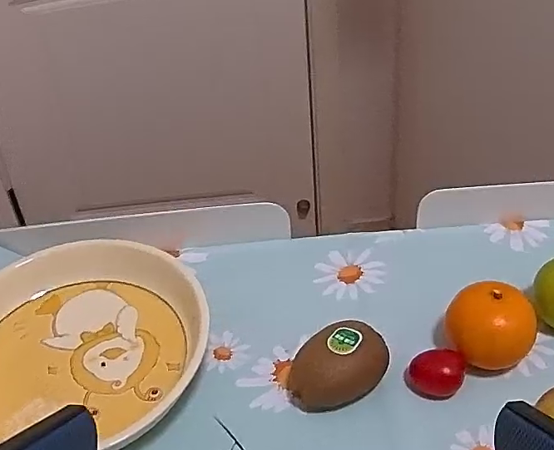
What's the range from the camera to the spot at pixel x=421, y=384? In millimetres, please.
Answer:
369 mm
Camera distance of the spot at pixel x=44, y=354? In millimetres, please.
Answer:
417 mm
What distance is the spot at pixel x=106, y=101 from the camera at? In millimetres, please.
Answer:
1360 mm
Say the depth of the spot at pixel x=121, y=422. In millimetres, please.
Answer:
367 mm
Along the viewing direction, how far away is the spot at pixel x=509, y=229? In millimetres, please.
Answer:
498 mm
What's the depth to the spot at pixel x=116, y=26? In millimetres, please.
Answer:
1255 mm
